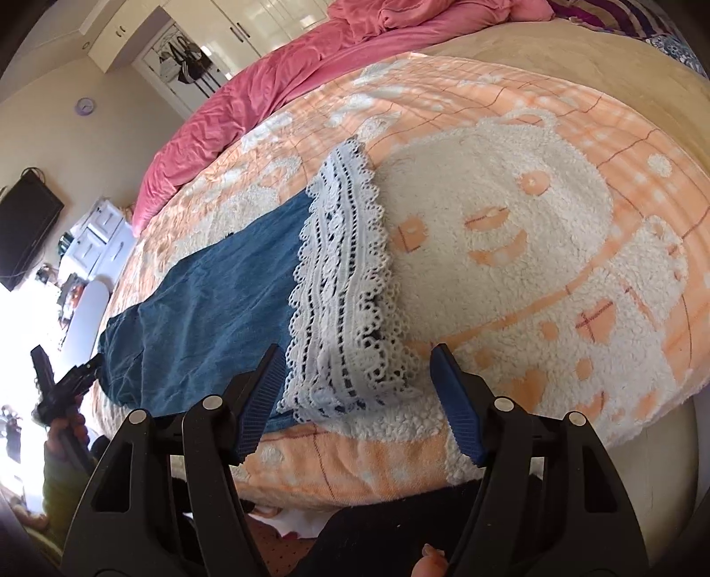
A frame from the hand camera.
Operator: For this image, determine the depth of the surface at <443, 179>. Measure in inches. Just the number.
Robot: 7.0
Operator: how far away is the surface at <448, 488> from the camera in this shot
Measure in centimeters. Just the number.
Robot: 9.2
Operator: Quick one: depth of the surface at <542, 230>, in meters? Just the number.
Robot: 0.120
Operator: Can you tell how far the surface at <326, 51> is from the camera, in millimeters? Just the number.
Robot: 576
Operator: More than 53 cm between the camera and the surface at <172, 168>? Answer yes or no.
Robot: yes
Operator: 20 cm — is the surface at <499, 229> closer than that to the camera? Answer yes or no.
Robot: yes
